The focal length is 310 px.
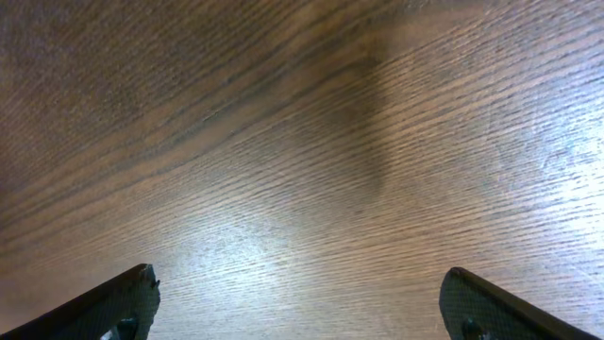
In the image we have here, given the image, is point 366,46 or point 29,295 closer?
point 366,46

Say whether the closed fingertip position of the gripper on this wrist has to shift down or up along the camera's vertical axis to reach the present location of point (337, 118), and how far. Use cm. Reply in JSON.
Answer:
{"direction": "up", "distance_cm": 5.4}

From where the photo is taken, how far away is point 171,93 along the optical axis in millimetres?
135

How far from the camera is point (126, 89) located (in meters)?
0.14

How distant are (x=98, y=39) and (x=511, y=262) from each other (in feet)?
0.66

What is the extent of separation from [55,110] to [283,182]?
129 millimetres

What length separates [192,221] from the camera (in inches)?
6.74

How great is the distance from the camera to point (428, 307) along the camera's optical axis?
152 millimetres

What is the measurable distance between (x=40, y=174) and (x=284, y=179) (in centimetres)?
16.6

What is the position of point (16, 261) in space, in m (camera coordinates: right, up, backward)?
(-0.244, -0.079, -0.261)

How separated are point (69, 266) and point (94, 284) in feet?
0.08

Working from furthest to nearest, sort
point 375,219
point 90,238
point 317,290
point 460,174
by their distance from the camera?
point 90,238, point 317,290, point 375,219, point 460,174

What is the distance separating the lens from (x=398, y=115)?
11.2cm

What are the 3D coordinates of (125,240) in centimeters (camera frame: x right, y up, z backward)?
(-11.3, -4.7, -19.9)

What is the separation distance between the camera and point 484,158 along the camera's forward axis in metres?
0.11

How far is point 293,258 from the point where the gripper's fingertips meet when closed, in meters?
0.07

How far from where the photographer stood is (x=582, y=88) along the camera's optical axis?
0.302 ft

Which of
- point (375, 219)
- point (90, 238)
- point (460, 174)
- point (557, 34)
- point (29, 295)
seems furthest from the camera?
point (29, 295)

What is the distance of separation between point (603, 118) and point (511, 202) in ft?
0.12

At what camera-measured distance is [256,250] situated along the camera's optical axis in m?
0.17

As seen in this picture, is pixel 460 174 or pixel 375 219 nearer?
pixel 460 174

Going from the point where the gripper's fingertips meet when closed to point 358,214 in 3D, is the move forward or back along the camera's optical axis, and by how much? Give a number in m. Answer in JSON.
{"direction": "forward", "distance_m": 0.043}

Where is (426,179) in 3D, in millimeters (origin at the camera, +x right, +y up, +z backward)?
(50, -4, -120)

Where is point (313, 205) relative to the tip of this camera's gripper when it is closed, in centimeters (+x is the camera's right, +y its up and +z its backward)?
(0.7, 1.8, -4.7)

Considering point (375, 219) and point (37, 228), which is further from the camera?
point (37, 228)

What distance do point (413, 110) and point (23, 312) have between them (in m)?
0.42

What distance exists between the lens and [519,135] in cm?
10.3
